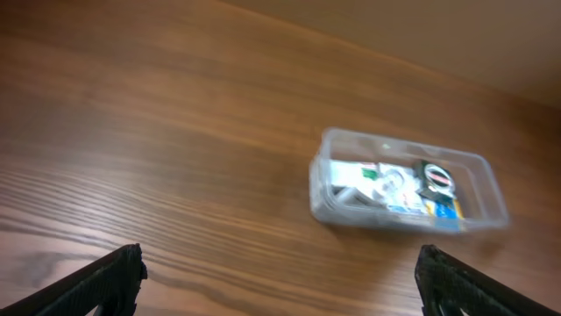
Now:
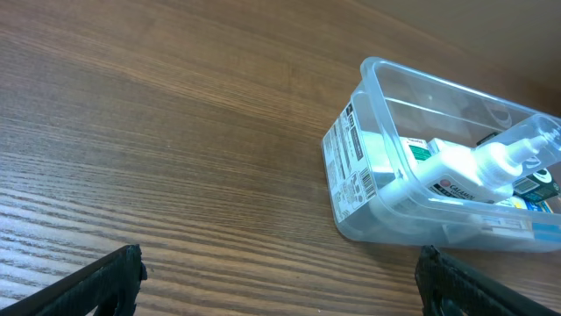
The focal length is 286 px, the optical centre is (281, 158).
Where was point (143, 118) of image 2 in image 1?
[215, 157]
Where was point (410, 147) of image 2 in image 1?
[362, 169]
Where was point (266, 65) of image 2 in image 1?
[282, 115]
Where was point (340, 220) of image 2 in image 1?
[313, 212]
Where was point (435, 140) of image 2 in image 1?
[379, 164]
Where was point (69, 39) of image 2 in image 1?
[178, 114]
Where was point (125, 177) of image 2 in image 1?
[209, 188]
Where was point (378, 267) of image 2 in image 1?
[334, 237]
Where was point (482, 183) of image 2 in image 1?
[373, 197]
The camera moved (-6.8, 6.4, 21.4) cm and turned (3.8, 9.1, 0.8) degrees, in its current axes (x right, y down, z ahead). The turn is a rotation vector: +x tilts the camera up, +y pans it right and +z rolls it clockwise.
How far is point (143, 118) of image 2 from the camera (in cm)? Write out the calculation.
In image 1: (215, 157)
Lens distortion: small
With the camera's turn undone = (215, 157) rotated by (-3.8, -9.1, -0.8) degrees = (165, 178)
Disparity in y = 178 − 118 = 60 px
Pixels from centre = 178 − 158 = 20 px
Depth = (focal length × move down − pixels from centre × move ahead) ÷ disparity = (286 × 6.4 − 20 × 21.4) ÷ 60 = (1830.4 − 428) ÷ 60 = 1402.4 ÷ 60 = 23.4 cm
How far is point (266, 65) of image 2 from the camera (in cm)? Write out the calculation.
In image 1: (282, 115)
Lens distortion: small
With the camera's turn undone = (282, 115) rotated by (-3.8, -9.1, -0.8) degrees = (236, 134)
Disparity in y = 134 − 65 = 69 px
Pixels from centre = 134 − 158 = -24 px
Depth = (focal length × move down − pixels from centre × move ahead) ÷ disparity = (286 × 6.4 − (-24) × 21.4) ÷ 69 = (1830.4 − (-513.6)) ÷ 69 = 2344 ÷ 69 = 34.0 cm
